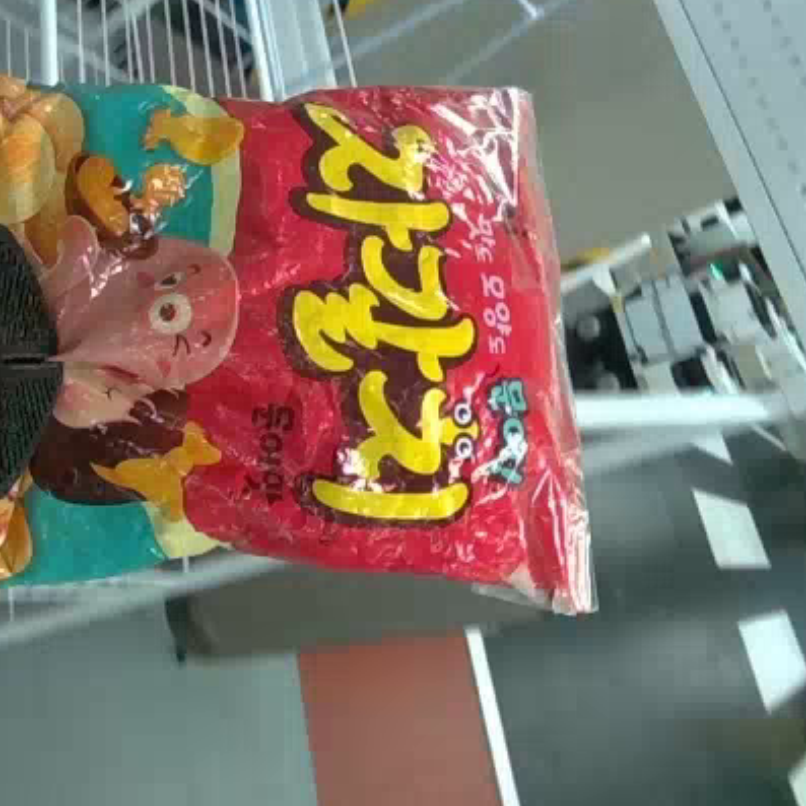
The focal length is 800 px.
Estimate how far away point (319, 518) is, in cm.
19.8
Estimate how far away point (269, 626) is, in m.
0.768
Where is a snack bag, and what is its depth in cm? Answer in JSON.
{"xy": [301, 291], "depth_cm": 19.6}
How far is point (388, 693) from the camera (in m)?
2.133
